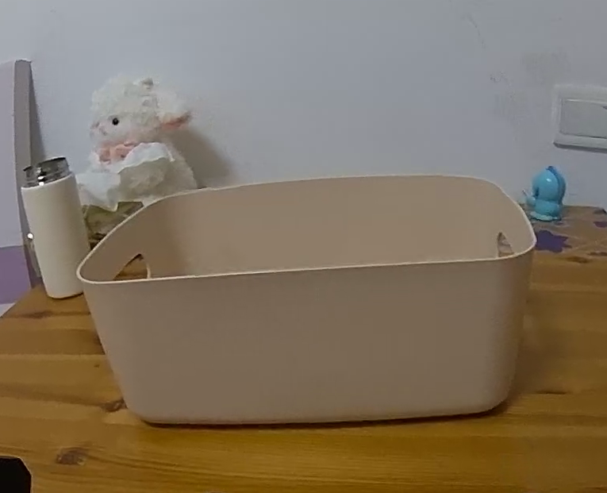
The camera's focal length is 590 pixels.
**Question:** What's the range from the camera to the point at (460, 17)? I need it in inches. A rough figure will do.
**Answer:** 29 in

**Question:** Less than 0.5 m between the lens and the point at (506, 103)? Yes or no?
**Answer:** no

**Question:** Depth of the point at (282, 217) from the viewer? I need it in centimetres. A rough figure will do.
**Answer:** 52 cm

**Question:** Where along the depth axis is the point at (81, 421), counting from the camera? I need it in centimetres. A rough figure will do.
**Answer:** 41 cm

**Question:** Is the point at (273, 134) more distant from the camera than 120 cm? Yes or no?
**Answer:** no

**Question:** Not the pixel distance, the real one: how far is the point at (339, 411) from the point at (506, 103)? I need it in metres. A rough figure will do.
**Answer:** 0.56 m

